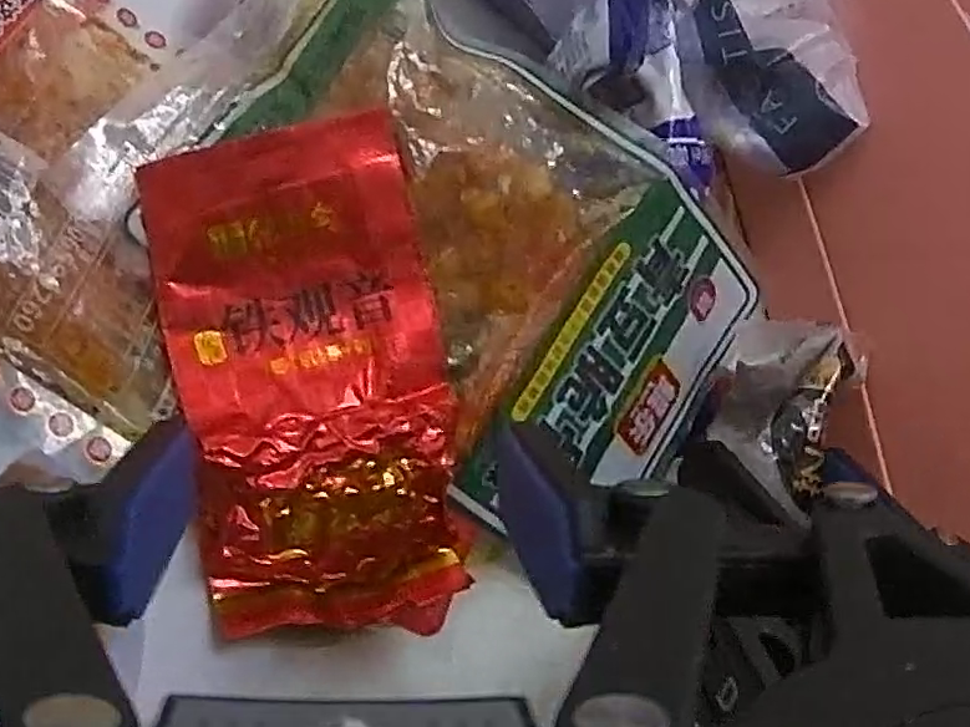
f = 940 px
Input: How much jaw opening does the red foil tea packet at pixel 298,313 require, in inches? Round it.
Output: 2in
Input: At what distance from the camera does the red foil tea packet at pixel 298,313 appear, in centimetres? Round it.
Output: 19cm
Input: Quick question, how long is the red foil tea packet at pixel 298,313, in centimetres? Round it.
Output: 10cm
